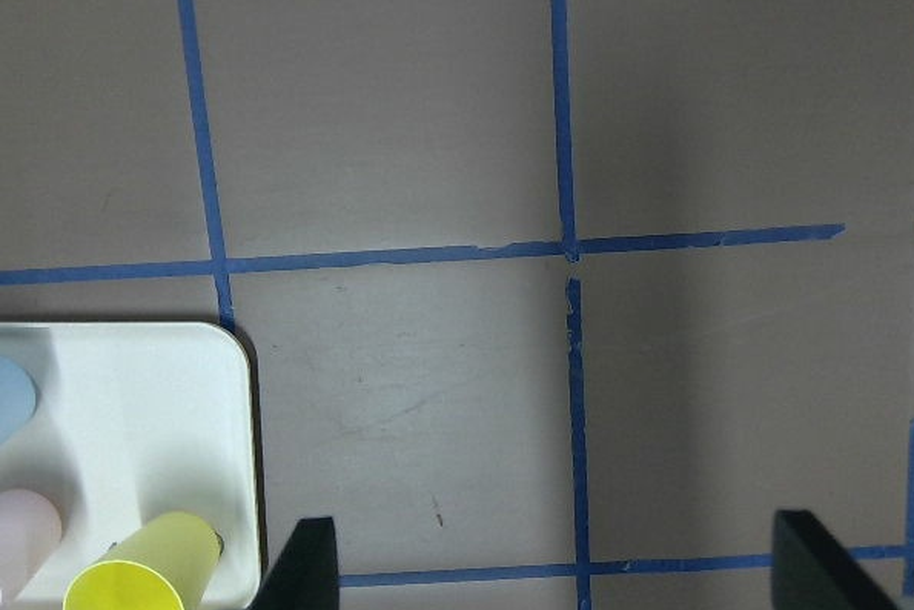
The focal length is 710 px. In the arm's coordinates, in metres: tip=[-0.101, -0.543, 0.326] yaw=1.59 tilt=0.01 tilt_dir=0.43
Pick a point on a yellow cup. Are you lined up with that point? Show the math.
Yellow cup: pixel (148, 584)
Spot straight below the gripper: (516, 298)
Gap right in the picture ~ -0.253 m
Gap up in the picture ~ -0.183 m
Picture right, in the arm's axes = (cos(yaw), sin(yaw)) = (cos(1.59), sin(1.59)) = (-0.019, 1.000)
Picture up, in the arm's axes = (-sin(yaw), cos(yaw)) = (-1.000, -0.019)
Move = gap right * picture right + gap up * picture up = -0.253 * (-0.019, 1.000) + (-0.183) * (-1.000, -0.019) = (0.188, -0.250) m
Goal = tip + move = (-0.101, -0.543) + (0.188, -0.250) = (0.087, -0.793) m
Length of the move = sqrt(0.188**2 + (-0.250)**2) = 0.313 m
Lined up (within 0.02 m)? 0.313 >= 0.02, so no
